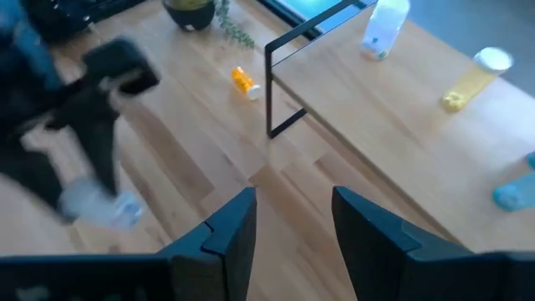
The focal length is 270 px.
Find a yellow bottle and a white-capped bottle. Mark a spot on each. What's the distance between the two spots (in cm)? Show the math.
Yellow bottle: at (493, 59), depth: about 23.5 cm
White-capped bottle: at (383, 34), depth: about 29.0 cm
Offset across the image: about 8.7 cm
Depth offset = 29.0 - 23.5 = 5.5 cm
Distance = sqrt(offset across the image^2 + depth offset^2) = sqrt(8.7^2 + 5.5^2) = 10.3 cm
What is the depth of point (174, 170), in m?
0.405
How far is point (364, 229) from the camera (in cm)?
7.7
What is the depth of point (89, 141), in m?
0.215
